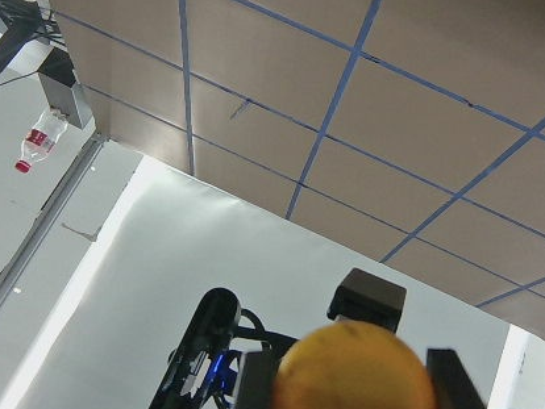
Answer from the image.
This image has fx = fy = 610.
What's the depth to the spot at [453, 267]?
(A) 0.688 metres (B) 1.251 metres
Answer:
B
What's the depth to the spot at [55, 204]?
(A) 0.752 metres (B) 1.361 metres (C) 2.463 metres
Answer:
B
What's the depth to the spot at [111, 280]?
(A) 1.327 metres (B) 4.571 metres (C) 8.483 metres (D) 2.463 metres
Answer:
D
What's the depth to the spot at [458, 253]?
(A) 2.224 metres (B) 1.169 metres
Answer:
B
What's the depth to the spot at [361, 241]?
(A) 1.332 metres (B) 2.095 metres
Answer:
A
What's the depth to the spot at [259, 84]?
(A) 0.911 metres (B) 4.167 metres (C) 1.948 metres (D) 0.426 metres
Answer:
A
